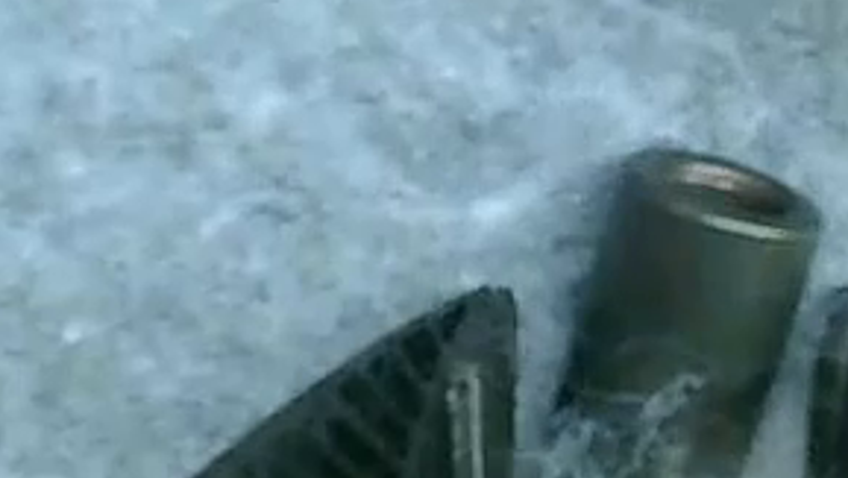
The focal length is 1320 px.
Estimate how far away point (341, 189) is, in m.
0.122
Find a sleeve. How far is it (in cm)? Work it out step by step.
Position in the image: (679, 303)
Edge pixels: (571, 343), (765, 401)
Apparent span = √((765 - 571)² + (401 - 343)²) = 202 px
True span ≈ 1.7 cm
Depth = focal length × true span / apparent span = 1320 × 1.7 / 202 = 11.1 cm
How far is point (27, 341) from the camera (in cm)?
12.8
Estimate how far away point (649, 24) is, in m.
0.117
